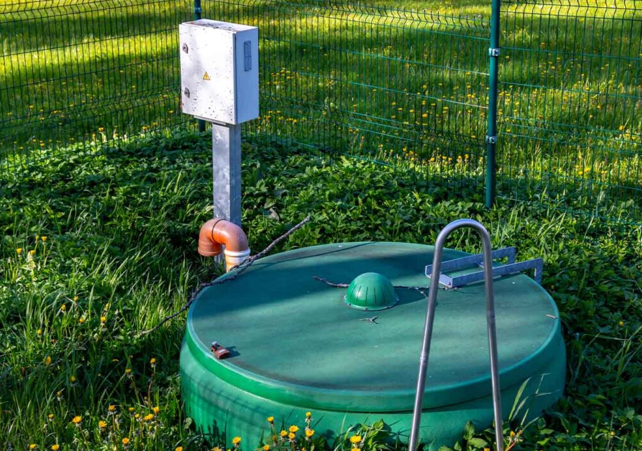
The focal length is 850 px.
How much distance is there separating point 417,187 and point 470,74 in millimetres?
3275

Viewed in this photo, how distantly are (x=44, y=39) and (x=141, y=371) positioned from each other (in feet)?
12.1

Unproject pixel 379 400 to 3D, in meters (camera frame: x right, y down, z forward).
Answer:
(0.22, 0.67, 3.25)

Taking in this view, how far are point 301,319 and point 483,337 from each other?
0.83m

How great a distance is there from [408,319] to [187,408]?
3.52 feet

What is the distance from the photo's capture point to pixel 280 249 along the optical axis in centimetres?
554

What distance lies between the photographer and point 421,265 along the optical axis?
4499mm

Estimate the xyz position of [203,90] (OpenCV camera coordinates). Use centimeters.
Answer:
(-68, -78, 492)

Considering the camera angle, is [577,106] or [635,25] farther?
[635,25]

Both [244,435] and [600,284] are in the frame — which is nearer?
[244,435]

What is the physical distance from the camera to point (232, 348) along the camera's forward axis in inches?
144

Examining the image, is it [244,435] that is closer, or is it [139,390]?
[244,435]

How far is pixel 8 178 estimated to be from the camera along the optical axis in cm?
621

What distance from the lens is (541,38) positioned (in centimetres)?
1062

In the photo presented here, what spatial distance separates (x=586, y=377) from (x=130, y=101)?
4.68 m

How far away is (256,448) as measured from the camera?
338 cm

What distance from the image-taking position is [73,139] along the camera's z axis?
24.2ft

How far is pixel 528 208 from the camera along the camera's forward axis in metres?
5.85

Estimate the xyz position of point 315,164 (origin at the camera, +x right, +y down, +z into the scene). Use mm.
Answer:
(-40, -476, 6628)

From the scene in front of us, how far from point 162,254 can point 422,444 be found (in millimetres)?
2643

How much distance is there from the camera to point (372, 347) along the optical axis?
365 centimetres

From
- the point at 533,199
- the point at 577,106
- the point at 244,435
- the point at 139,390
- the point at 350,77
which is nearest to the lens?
the point at 244,435

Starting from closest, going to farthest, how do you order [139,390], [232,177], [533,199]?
[139,390] → [232,177] → [533,199]
